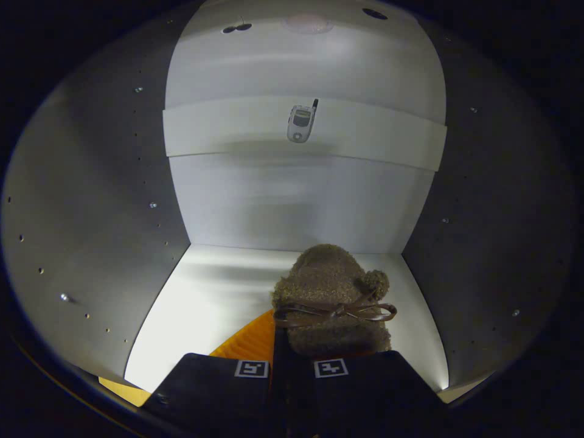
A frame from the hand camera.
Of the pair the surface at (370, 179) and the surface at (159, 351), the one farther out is the surface at (370, 179).
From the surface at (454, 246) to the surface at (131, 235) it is 0.348 metres.
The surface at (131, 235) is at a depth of 0.158 metres.
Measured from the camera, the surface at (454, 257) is 0.161 metres away.
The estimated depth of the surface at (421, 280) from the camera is 0.219 metres.
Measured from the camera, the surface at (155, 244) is 0.203 metres away.
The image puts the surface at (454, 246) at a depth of 0.164 metres.
